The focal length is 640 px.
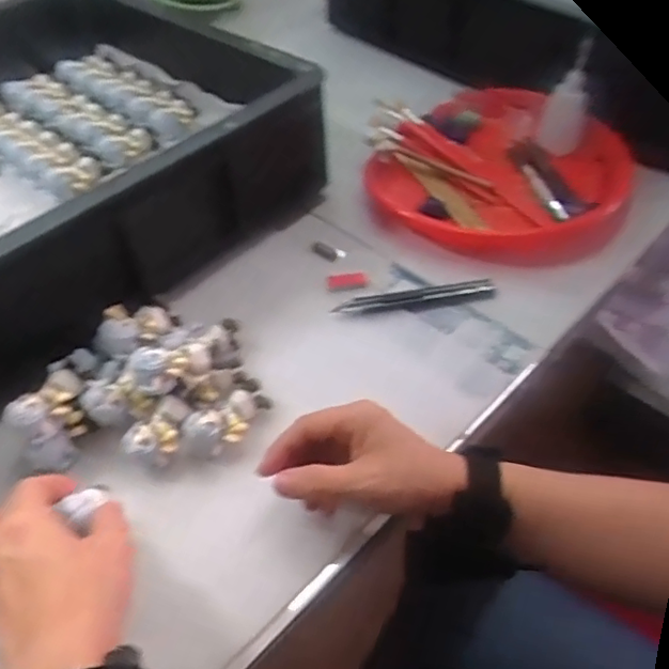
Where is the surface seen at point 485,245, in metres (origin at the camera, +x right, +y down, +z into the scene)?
(0.133, -0.079, 0.566)

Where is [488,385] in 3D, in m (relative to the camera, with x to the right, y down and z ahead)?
(0.117, 0.039, 0.488)

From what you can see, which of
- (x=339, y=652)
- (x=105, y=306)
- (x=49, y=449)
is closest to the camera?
(x=49, y=449)

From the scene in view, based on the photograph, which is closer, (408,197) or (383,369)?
(383,369)

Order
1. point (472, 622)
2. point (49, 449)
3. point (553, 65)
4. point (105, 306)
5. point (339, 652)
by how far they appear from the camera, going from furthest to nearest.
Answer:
point (339, 652)
point (553, 65)
point (472, 622)
point (105, 306)
point (49, 449)

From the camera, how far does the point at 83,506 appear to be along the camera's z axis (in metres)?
0.352

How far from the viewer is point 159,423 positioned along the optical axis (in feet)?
1.422

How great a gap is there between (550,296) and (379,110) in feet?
0.984

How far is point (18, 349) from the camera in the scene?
46.4cm

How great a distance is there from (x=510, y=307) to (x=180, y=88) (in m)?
0.433

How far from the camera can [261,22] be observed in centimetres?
97.5

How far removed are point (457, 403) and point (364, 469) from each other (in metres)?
0.126

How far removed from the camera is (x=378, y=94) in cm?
82.9

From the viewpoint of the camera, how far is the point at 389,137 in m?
0.669

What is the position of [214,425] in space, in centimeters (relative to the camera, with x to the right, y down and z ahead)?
(-8.2, 6.3, 43.9)

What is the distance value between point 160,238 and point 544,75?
0.621m

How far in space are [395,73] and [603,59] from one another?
0.283m

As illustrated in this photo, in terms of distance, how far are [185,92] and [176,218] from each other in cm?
25.5

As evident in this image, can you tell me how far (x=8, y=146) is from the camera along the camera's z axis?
2.070 feet

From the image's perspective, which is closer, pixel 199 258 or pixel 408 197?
pixel 199 258

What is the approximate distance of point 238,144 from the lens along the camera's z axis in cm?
50.0

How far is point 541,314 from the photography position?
1.754 ft

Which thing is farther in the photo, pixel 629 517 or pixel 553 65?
pixel 553 65
